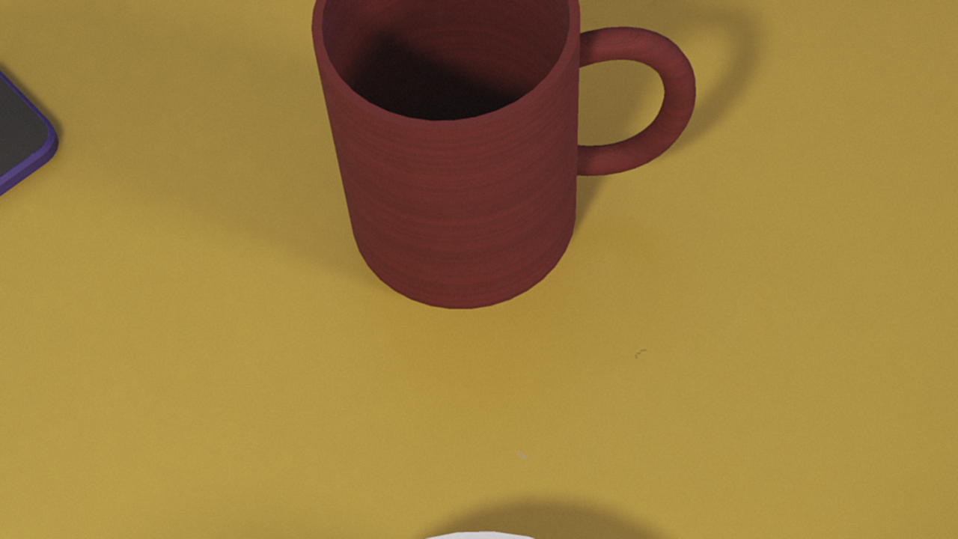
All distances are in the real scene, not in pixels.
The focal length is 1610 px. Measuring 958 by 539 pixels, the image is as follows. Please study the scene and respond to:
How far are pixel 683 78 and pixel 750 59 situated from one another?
100 mm

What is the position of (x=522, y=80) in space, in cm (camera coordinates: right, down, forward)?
(1.4, -6.2, 53.4)

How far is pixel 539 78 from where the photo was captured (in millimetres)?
523

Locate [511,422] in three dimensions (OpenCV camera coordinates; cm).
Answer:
(1.0, 4.8, 51.1)

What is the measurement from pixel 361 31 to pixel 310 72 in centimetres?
8.6

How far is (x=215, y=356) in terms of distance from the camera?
52.7cm

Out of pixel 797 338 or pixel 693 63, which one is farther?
pixel 693 63

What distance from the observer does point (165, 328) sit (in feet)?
1.75

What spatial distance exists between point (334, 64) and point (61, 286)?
0.429 ft

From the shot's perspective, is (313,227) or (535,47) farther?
(313,227)

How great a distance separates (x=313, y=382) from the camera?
0.52m

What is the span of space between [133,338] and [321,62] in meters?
0.13

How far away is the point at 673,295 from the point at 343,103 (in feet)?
0.46

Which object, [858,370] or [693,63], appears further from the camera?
[693,63]

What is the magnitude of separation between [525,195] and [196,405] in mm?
129

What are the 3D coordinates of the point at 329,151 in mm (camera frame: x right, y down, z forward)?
(-52, -41, 565)

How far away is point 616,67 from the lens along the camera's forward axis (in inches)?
22.74

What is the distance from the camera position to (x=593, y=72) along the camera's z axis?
57.7 centimetres

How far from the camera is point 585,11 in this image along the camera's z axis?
1.938 ft

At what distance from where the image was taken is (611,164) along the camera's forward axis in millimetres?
525

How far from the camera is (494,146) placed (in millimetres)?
452
